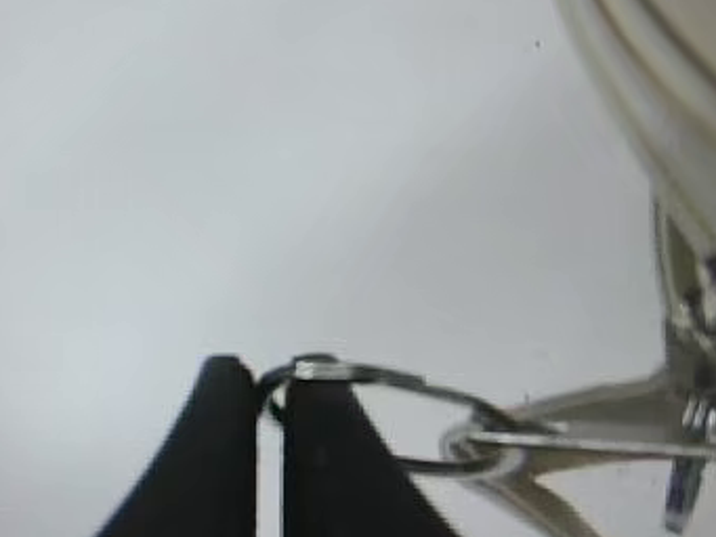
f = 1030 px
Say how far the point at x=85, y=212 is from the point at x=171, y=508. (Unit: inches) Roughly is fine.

7 inches

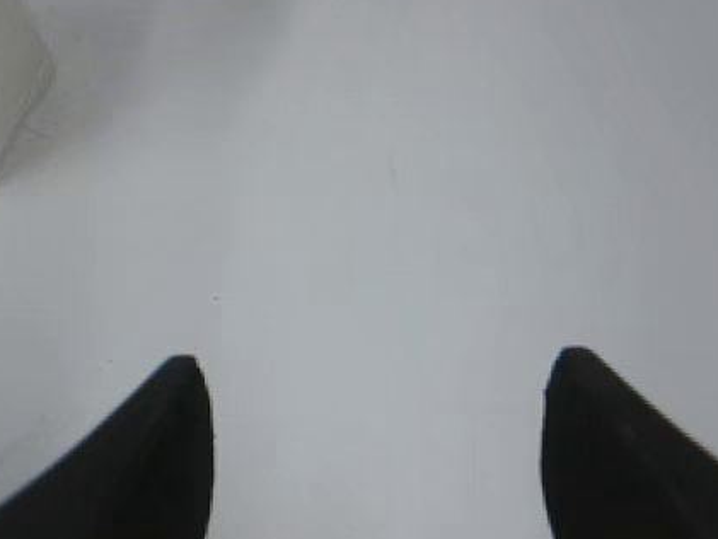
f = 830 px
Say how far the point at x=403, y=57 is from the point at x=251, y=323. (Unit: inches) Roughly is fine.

7 inches

